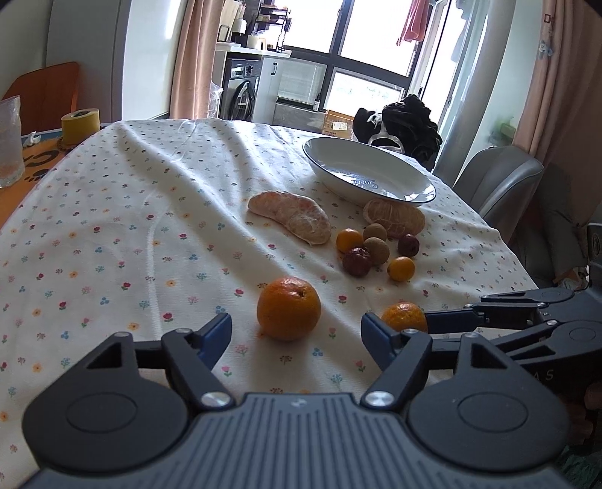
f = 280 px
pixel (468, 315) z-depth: 18.1 centimeters.
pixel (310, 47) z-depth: 234.1 centimeters.
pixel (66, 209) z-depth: 22.5 centimeters.
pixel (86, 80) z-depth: 66.6 centimeters.
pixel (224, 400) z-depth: 5.7 centimeters.
